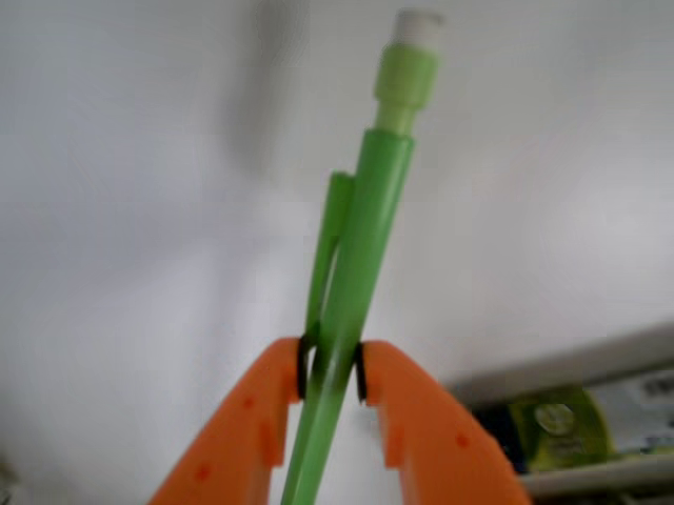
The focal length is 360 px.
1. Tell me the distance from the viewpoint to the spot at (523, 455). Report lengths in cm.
10.0 centimeters
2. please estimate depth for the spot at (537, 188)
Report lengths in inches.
3.3 inches
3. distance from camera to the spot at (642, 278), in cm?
9.1 centimeters
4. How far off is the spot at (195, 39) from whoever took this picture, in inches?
2.9 inches
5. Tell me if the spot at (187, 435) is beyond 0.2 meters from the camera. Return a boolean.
false
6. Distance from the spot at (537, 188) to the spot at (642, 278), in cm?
3.8 centimeters
